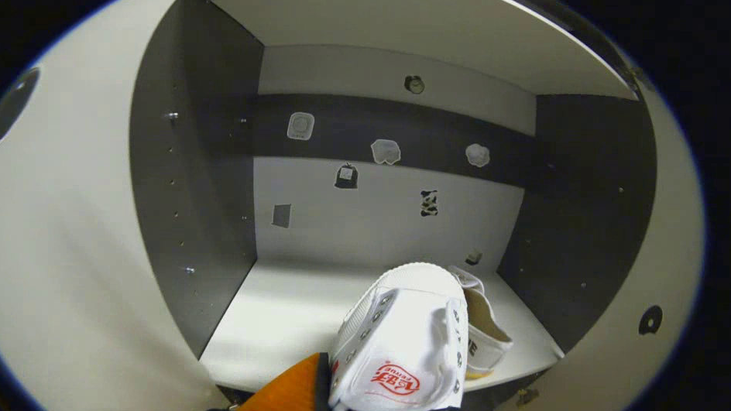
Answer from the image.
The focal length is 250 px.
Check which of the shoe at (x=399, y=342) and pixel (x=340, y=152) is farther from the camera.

pixel (x=340, y=152)

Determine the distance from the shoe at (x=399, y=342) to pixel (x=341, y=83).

roughly 15.3 inches

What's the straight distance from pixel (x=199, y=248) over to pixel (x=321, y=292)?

roughly 8.2 inches

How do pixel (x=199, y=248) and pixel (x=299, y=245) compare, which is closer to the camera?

pixel (x=199, y=248)

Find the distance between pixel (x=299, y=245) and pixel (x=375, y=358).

roughly 14.0 inches

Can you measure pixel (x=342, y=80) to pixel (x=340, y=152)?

roughly 5.4 inches

